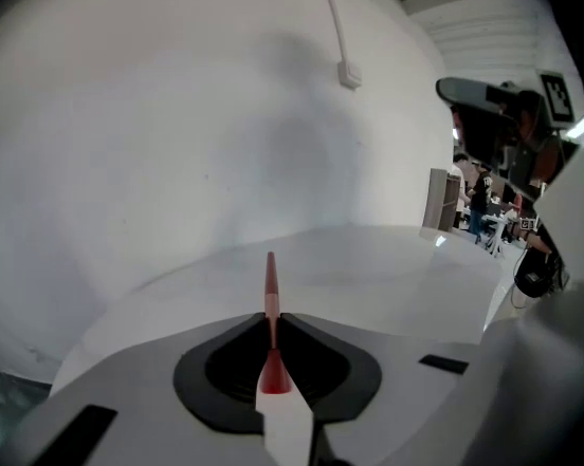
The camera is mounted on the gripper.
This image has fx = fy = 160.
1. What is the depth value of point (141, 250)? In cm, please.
It's 33 centimeters away.
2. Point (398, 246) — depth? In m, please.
It's about 0.50 meters away.
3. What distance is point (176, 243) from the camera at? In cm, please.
About 38 centimeters.
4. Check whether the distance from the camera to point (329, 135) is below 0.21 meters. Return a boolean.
false
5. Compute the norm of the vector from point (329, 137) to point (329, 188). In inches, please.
Around 7 inches, point to point.
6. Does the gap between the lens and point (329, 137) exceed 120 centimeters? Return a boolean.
false
